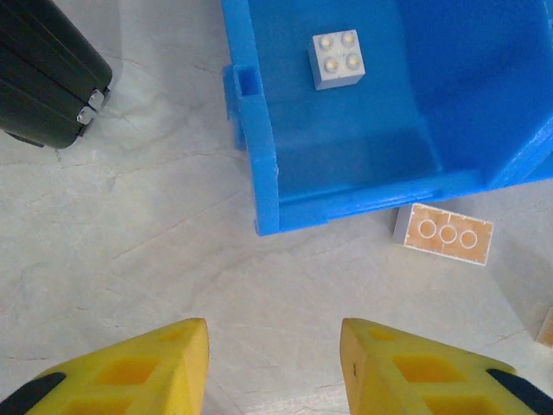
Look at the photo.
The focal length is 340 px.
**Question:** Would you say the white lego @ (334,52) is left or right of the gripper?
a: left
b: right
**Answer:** b

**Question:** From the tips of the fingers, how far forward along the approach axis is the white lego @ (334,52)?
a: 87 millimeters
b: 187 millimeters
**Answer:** b

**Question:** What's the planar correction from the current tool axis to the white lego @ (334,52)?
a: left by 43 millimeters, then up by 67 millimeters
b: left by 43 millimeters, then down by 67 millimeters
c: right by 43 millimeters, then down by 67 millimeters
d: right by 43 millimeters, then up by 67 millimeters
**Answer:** d

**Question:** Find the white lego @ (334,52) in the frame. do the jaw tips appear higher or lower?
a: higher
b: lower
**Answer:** b

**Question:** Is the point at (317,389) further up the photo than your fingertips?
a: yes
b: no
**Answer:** b

